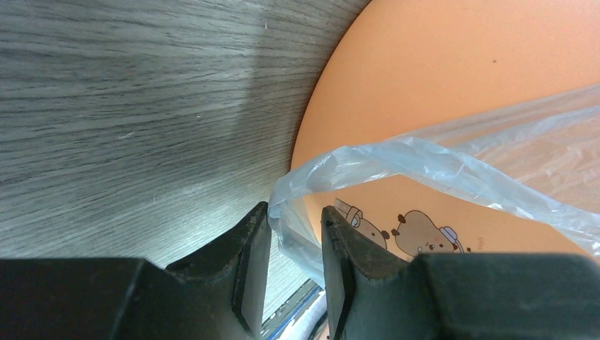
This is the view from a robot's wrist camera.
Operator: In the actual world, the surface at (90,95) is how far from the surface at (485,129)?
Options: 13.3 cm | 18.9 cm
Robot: 13.3 cm
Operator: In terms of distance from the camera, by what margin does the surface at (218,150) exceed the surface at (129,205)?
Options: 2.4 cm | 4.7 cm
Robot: 2.4 cm
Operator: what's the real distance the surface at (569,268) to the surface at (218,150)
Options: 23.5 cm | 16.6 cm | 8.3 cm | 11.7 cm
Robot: 11.7 cm
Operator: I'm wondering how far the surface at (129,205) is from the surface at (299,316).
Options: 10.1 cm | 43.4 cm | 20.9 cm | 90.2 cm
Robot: 43.4 cm
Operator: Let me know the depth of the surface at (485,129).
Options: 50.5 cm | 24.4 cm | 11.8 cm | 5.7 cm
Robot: 11.8 cm
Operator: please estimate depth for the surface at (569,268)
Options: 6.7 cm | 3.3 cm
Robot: 3.3 cm
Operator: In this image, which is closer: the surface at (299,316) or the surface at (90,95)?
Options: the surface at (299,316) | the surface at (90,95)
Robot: the surface at (90,95)
